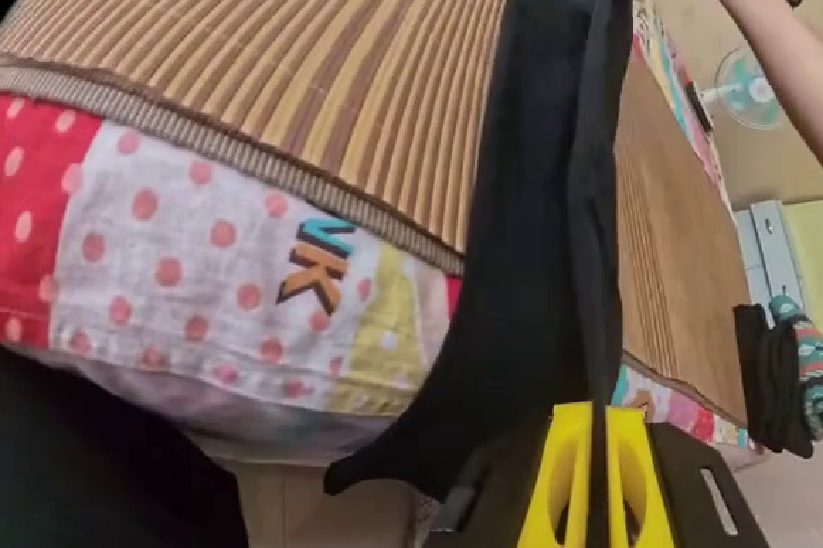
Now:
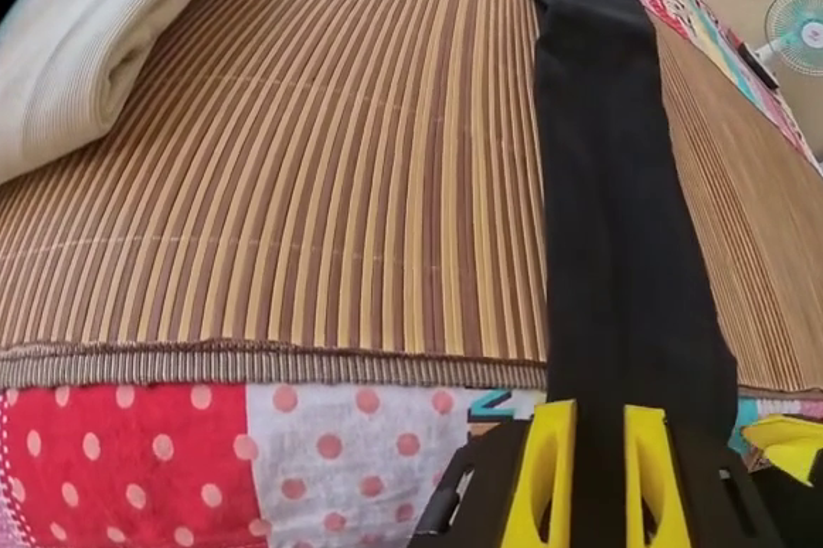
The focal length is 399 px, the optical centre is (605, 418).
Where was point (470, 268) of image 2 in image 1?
[358, 106]
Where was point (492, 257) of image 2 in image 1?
[383, 108]
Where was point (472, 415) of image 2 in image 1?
[304, 232]
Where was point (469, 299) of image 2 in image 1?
[344, 129]
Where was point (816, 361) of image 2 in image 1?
[694, 363]
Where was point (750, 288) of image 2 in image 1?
[638, 269]
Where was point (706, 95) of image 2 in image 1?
[641, 104]
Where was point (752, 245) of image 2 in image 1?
[650, 236]
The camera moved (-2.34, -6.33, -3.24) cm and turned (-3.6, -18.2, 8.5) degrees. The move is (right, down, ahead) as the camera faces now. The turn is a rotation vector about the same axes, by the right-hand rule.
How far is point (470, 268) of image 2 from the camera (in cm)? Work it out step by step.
Same point in image 1: (358, 106)
Lens distortion: too large to triangulate
Depth ≈ 18.7 cm
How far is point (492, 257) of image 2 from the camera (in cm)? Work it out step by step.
Same point in image 1: (383, 108)
Lens distortion: too large to triangulate
Depth ≈ 19.7 cm
